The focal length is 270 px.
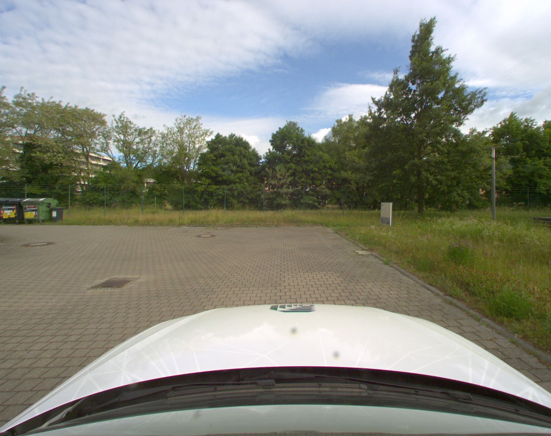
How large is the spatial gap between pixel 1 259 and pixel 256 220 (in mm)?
10263

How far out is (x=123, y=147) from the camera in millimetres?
32179

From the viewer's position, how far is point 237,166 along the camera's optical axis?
33.0 metres

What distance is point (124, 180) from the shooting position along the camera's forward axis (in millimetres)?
34354

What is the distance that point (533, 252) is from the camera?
242 inches

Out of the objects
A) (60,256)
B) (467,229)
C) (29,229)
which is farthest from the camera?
(29,229)

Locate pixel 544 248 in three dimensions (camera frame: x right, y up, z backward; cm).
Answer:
(601, -67, -583)

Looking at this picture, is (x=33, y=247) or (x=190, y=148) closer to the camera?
(x=33, y=247)

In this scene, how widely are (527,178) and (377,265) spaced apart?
38092 mm

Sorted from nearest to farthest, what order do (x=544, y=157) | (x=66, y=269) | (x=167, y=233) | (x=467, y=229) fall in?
1. (x=66, y=269)
2. (x=467, y=229)
3. (x=167, y=233)
4. (x=544, y=157)

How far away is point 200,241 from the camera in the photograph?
10.5 m

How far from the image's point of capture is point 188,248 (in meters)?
9.29

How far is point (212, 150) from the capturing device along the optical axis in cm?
3382

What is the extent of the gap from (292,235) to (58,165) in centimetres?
3766

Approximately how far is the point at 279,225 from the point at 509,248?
395 inches

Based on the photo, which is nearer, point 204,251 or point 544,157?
point 204,251

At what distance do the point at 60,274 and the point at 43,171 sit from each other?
1491 inches

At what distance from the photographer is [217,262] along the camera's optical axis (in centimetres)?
720

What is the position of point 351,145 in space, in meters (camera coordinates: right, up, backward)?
(9.59, 8.95, -33.26)

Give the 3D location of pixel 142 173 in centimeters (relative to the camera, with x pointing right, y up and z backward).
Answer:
(-1633, 550, -3396)

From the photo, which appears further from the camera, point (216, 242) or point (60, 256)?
point (216, 242)

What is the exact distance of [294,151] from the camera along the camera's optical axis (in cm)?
3346

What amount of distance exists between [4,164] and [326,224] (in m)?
37.5
